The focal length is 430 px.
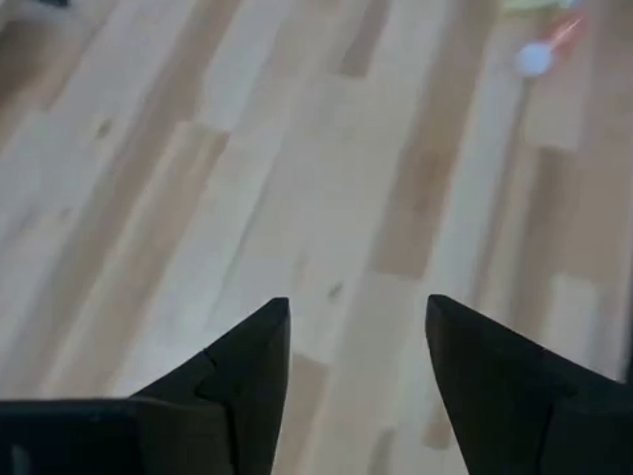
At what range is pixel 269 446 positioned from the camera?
0.08 m

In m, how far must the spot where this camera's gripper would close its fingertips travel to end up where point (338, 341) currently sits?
0.19

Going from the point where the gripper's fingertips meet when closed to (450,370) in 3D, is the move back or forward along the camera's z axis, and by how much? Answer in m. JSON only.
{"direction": "back", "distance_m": 0.019}

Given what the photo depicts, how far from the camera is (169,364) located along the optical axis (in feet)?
0.95

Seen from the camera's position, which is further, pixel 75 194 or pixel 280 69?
pixel 280 69

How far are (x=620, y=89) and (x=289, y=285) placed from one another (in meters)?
0.32

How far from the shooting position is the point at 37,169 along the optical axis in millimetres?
342

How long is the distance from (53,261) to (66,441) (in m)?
0.33

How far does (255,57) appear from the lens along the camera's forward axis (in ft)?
1.22

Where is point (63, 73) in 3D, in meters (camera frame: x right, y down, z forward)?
(-0.221, -0.143, 0.372)

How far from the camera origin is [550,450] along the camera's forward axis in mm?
58

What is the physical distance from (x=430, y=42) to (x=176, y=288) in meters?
0.29

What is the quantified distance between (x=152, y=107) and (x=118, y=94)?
0.04 m

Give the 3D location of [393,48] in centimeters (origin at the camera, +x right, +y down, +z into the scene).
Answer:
(6.7, -16.4, 37.1)

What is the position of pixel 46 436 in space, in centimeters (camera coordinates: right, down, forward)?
(-2.3, 1.7, 3.5)

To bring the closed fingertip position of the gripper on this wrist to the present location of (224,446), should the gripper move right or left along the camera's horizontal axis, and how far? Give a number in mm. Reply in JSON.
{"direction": "left", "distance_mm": 23}

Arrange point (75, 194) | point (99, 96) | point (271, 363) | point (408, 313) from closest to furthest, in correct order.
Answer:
point (271, 363) < point (408, 313) < point (75, 194) < point (99, 96)

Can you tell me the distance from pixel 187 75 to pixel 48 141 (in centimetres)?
12.7

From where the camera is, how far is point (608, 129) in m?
0.34

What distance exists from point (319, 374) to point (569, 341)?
6.73 inches

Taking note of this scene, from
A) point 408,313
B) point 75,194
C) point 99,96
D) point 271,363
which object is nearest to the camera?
point 271,363

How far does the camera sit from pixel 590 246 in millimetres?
309

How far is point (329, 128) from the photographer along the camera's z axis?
0.35 metres

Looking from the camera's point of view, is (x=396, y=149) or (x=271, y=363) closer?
(x=271, y=363)

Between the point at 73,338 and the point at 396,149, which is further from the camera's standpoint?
the point at 396,149

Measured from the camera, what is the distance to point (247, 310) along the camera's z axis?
0.30 m

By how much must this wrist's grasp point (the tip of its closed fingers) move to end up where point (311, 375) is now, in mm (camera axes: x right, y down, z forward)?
(-14, 72, 176)
